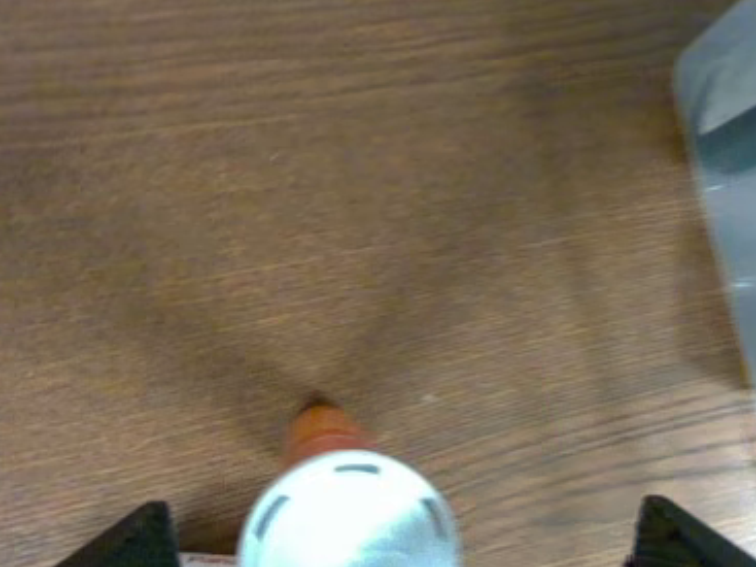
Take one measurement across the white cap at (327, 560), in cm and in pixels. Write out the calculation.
Actual size: about 3.3 cm
Opposite edges: (239, 560), (458, 560)
Size in the image = 458 - 239 = 219 px
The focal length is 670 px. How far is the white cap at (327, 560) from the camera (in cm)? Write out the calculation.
Depth = focal length * actual size / size in the image = 670 * 3.3 / 219 = 10.1 cm
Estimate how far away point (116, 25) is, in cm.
23.8
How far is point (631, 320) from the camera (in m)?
0.258
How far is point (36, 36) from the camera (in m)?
0.233
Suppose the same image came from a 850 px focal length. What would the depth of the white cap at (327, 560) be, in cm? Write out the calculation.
Depth = focal length * actual size / size in the image = 850 * 3.3 / 219 = 12.8 cm
